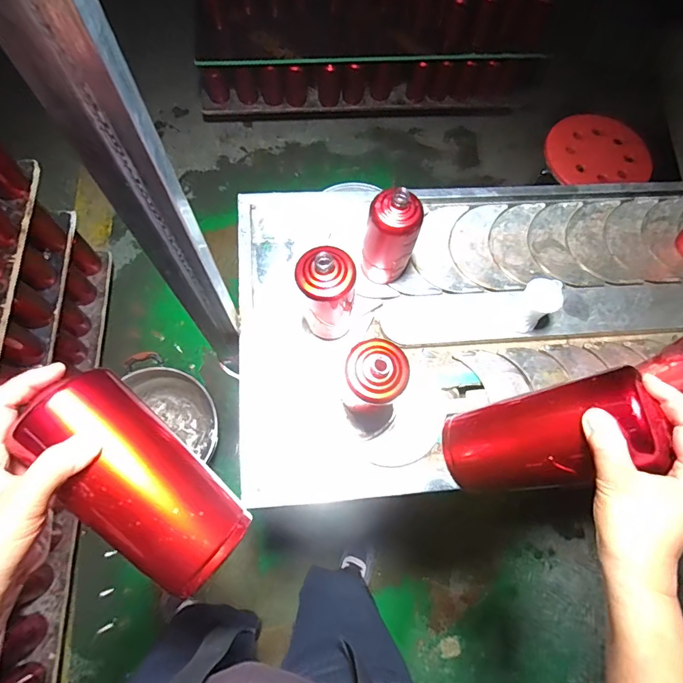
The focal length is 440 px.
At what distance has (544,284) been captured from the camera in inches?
26.79

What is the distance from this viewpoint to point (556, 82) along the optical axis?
1678mm

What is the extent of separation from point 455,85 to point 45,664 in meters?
2.261

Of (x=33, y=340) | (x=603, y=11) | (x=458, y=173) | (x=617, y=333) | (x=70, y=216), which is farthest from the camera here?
(x=458, y=173)

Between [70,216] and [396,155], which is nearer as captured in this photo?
[70,216]

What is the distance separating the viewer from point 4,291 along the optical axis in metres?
0.949

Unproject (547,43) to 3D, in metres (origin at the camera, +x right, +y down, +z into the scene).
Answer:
(0.755, -1.094, 1.614)

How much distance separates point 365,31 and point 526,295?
146.0 cm

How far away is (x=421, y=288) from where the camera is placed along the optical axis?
0.794 metres

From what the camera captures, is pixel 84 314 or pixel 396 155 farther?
pixel 396 155

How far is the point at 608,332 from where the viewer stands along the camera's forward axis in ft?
2.515

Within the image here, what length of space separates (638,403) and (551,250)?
0.577 meters

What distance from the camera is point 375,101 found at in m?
1.758

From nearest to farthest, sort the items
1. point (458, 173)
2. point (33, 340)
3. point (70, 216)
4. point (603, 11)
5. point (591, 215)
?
1. point (591, 215)
2. point (33, 340)
3. point (70, 216)
4. point (603, 11)
5. point (458, 173)

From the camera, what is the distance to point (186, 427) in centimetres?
126.9

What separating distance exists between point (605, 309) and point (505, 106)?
1337 mm

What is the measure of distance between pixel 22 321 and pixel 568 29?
1987mm

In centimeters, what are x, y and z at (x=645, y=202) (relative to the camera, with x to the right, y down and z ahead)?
(61.2, -28.0, 88.4)

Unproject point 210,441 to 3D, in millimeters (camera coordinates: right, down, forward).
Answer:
(-383, 293, 1290)

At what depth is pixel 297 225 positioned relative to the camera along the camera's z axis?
825 mm

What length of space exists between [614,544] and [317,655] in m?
0.456

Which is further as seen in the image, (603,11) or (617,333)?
(603,11)

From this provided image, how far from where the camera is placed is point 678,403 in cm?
31.1
